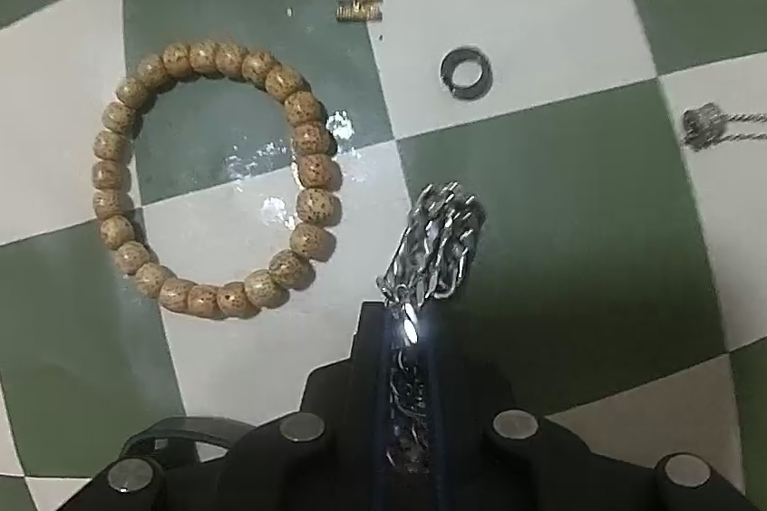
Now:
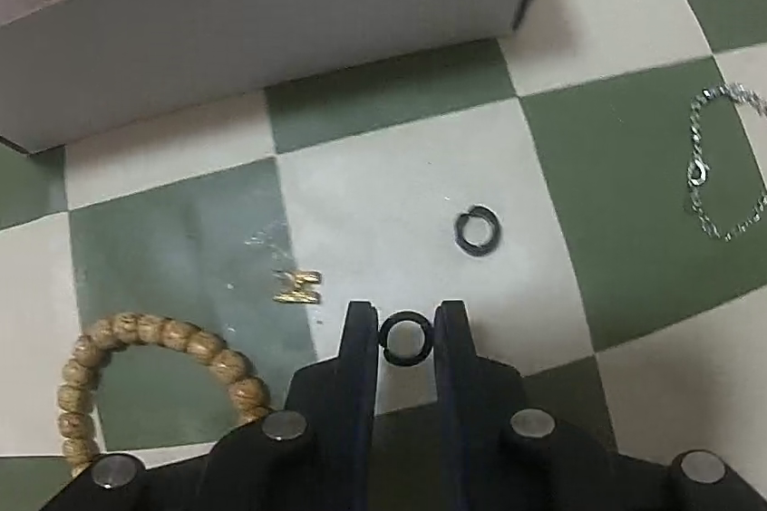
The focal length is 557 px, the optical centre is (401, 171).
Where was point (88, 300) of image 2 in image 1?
[137, 47]
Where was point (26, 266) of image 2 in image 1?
[73, 32]
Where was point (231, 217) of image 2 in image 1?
out of view
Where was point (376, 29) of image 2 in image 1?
out of view
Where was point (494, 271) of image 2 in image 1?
out of view
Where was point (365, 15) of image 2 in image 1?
out of view
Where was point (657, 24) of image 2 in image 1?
out of view
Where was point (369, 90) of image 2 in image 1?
out of view
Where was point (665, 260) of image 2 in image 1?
[715, 1]
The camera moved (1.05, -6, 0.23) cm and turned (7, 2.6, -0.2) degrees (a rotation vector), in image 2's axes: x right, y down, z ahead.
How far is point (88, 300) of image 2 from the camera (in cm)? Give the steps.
Same point in image 1: (137, 47)
Lens distortion: too large to triangulate
Depth by eye ≈ 15.3 cm
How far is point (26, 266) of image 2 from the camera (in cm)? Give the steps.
Same point in image 1: (73, 32)
Lens distortion: too large to triangulate
Depth by eye ≈ 15.7 cm
